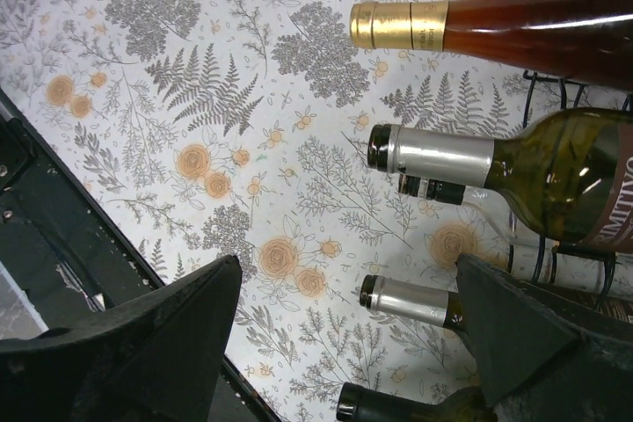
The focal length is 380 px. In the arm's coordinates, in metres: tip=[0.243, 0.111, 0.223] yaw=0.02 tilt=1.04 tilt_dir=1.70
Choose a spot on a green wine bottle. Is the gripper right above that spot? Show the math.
Green wine bottle: at (603, 176)
Spot straight below the gripper: (393, 269)
Gap right in the image ≈ 0.114 m
Gap up in the image ≈ 0.039 m
Image right, in the arm's axes = (cos(yaw), sin(yaw)) = (cos(0.02), sin(0.02)) = (1.000, 0.020)
Image up, in the arm's axes = (-sin(yaw), cos(yaw)) = (-0.020, 1.000)
Move = gap right · image right + gap up · image up = 0.114 · (1.000, 0.020) + 0.039 · (-0.020, 1.000) = (0.113, 0.041) m
New position = tip + move = (0.243, 0.111) + (0.113, 0.041) = (0.356, 0.152) m
Distance to move = √(0.113² + 0.041²) = 0.120 m
Lined up (within 0.02 m)? 0.120 ≥ 0.02, so no
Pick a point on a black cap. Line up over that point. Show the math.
Black cap: at (381, 129)
Spot straight below the gripper: (393, 269)
Gap right in the image ≈ 0.007 m, ignoring height (the point only appears left of the landing spot because of the viewpoint)
Gap up in the image ≈ 0.078 m
Image right, in the arm's axes = (cos(yaw), sin(yaw)) = (cos(0.02), sin(0.02)) = (1.000, 0.020)
Image up, in the arm's axes = (-sin(yaw), cos(yaw)) = (-0.020, 1.000)
Move = gap right · image right + gap up · image up = 0.007 · (1.000, 0.020) + 0.078 · (-0.020, 1.000) = (0.005, 0.078) m
New position = tip + move = (0.243, 0.111) + (0.005, 0.078) = (0.248, 0.189) m
Distance to move = √(0.005² + 0.078²) = 0.078 m
Lined up before the move (within 0.02 m)? 0.078 ≥ 0.02, so no
